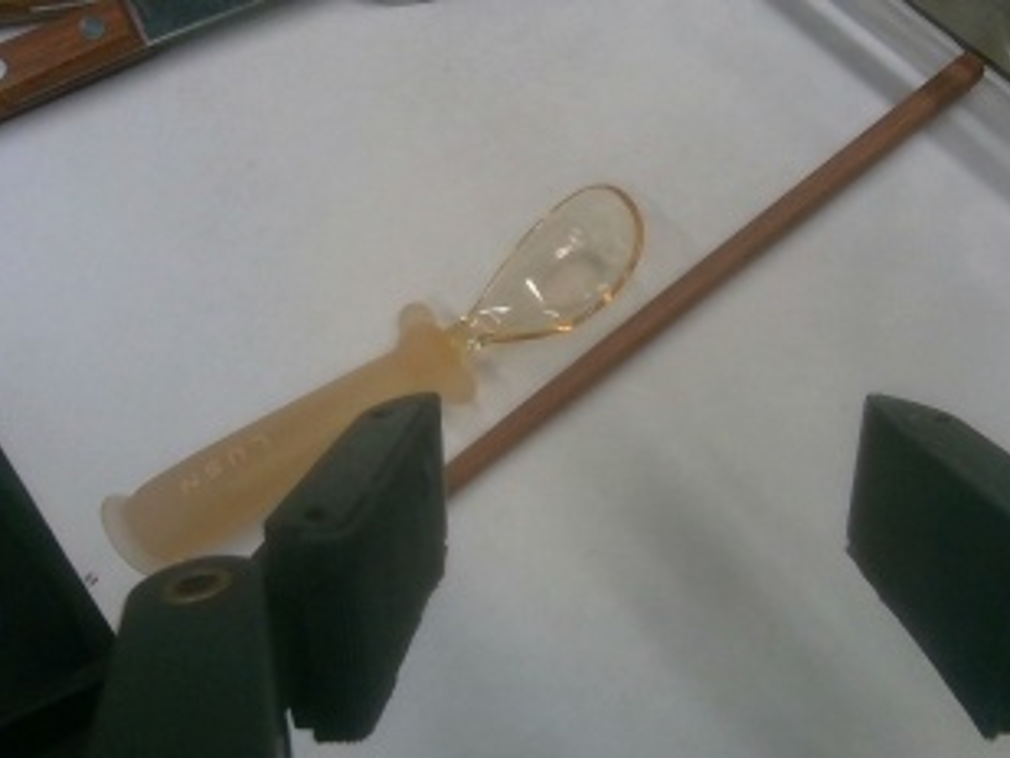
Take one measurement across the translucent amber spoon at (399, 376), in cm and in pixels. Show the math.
Actual span: about 13.4 cm
Edge pixels: (125, 556), (639, 219)
Apparent span = sqrt((639 - 125)^2 + (556 - 219)^2) = 615 px
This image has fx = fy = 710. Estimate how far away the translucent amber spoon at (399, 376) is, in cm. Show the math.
Distance = focal length * actual span / apparent span = 710 * 13.4 / 615 = 15.5 cm
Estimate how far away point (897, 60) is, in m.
0.178
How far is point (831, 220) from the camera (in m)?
0.169
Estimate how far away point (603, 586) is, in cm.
15.2
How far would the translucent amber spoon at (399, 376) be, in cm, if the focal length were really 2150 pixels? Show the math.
Distance = focal length * actual span / apparent span = 2150 * 13.4 / 615 = 46.8 cm
